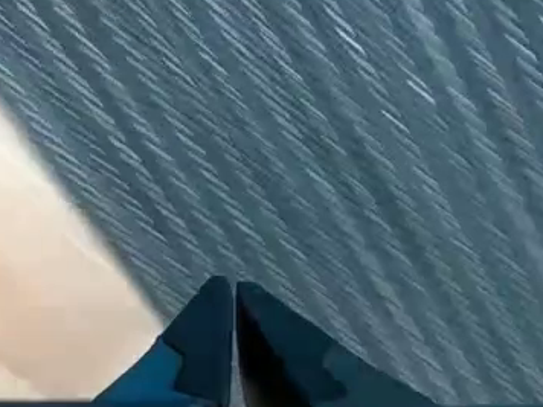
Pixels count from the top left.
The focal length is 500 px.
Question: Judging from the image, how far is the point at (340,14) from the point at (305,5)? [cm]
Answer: I get 0.8 centimeters.

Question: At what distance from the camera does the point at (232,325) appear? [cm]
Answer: Somewhere near 8.4 centimeters.

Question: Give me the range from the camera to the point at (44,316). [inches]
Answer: I'd estimate 5.2 inches.

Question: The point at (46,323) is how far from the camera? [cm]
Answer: About 13.3 centimeters.

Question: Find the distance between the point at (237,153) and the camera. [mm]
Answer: That's 122 millimeters.

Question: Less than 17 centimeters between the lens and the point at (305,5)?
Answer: Yep.

